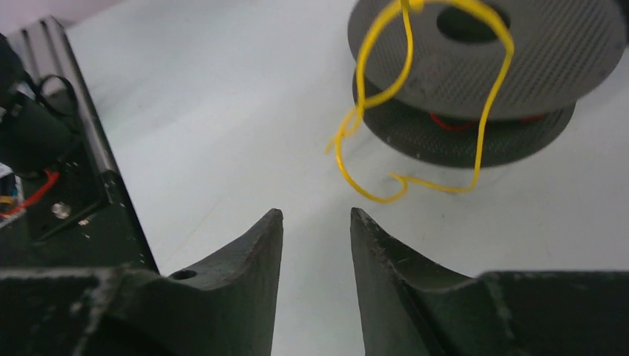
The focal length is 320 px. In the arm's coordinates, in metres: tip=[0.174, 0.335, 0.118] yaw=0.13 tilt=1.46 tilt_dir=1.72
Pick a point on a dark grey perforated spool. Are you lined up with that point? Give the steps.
Dark grey perforated spool: pixel (569, 33)
Where the gripper would land if lowered straight down: (341, 276)
Error right in the image: about 0.179 m
Error up in the image: about 0.145 m
Image right, in the arm's axes = (cos(yaw), sin(yaw)) = (cos(0.13), sin(0.13)) = (0.992, 0.130)
Image up, in the arm's axes = (-sin(yaw), cos(yaw)) = (-0.130, 0.992)
Move = error right * image right + error up * image up = 0.179 * (0.992, 0.130) + 0.145 * (-0.130, 0.992) = (0.159, 0.167) m
New position = tip + move = (0.174, 0.335) + (0.159, 0.167) = (0.333, 0.502) m
Length of the move = sqrt(0.159^2 + 0.167^2) = 0.231 m
Lined up (within 0.02 m)? 0.231 >= 0.02, so no
